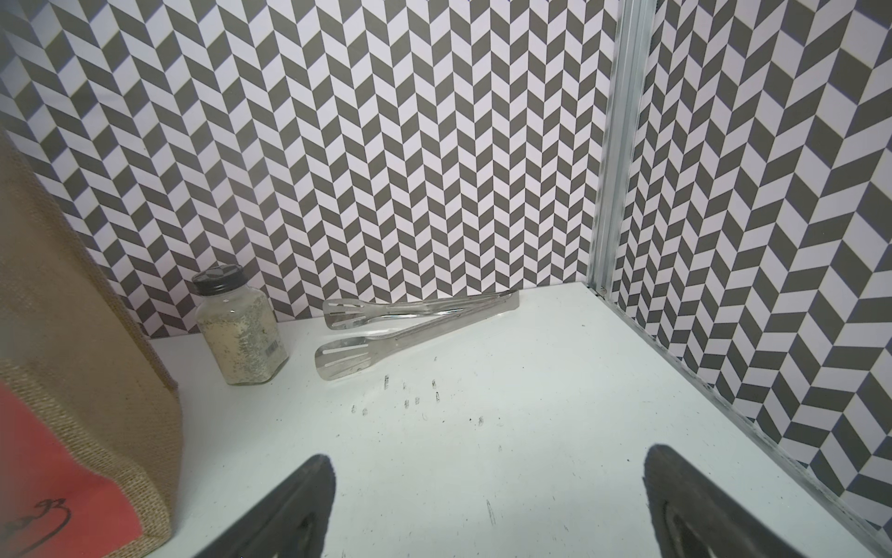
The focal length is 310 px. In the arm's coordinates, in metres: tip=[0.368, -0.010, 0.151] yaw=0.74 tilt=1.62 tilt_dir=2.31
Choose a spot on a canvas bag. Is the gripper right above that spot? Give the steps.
Canvas bag: at (103, 518)
Where the gripper would land: below the image
Gap right in the image ≈ -0.223 m
Gap up in the image ≈ 0.051 m
Image right, in the arm's axes = (cos(yaw), sin(yaw)) = (cos(0.74), sin(0.74)) = (0.738, 0.674)
Image up, in the arm's axes = (-sin(yaw), cos(yaw)) = (-0.674, 0.738)
Move = gap right × image right + gap up × image up = -0.223 × (0.738, 0.674) + 0.051 × (-0.674, 0.738) = (-0.199, -0.113) m
Goal = tip + move = (0.368, -0.010) + (-0.199, -0.113) = (0.169, -0.123) m
Length of the move = √((-0.199)² + (-0.113)²) = 0.229 m
Lined up (within 0.02 m)? 0.229 ≥ 0.02, so no
